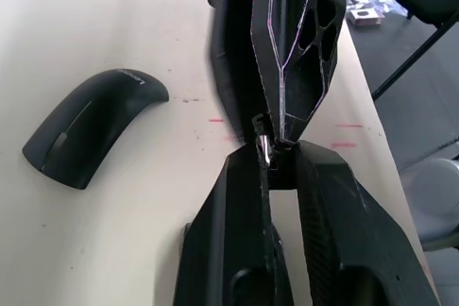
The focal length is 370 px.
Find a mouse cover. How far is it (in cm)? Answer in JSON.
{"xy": [96, 127], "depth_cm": 24.8}
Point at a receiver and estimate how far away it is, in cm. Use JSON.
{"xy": [263, 147], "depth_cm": 9.3}
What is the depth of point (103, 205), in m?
0.235
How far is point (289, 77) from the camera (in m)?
0.092
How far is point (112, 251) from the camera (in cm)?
21.7
